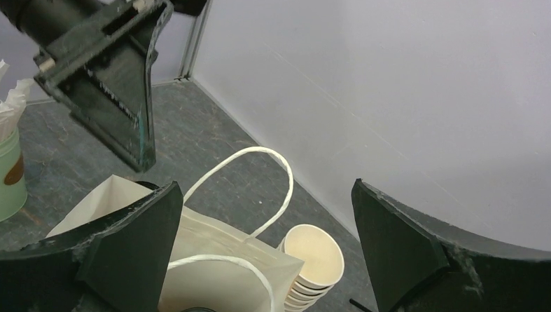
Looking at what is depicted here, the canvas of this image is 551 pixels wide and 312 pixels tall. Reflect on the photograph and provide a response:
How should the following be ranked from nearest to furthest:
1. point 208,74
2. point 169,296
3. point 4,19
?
point 169,296, point 4,19, point 208,74

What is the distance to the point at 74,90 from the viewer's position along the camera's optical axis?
19.4cm

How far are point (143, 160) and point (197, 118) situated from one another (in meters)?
0.645

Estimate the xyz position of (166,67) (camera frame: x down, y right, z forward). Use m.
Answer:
(-0.278, -0.342, 0.942)

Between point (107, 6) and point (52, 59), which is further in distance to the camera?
point (107, 6)

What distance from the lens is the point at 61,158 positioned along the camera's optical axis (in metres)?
0.578

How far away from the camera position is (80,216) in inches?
10.26

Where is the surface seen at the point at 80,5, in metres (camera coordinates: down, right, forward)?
(-0.108, -0.141, 0.213)

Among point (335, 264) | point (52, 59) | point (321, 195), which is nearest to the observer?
point (52, 59)

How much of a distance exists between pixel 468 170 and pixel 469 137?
0.066 metres

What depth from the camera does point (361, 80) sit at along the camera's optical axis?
2.232 ft

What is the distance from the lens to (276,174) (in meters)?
0.813

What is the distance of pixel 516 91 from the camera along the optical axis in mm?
529

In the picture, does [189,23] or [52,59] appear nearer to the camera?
[52,59]

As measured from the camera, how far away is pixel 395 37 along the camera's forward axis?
0.618 meters

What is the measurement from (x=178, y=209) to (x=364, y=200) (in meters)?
0.086

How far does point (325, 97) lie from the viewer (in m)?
0.743

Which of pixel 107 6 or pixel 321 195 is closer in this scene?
pixel 107 6

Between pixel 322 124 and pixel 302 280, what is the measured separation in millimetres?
466

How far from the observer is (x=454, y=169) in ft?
2.032

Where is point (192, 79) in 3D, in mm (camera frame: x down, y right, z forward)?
(-254, -275, 997)

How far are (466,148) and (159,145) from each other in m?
0.660

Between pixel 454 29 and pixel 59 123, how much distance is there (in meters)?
0.813
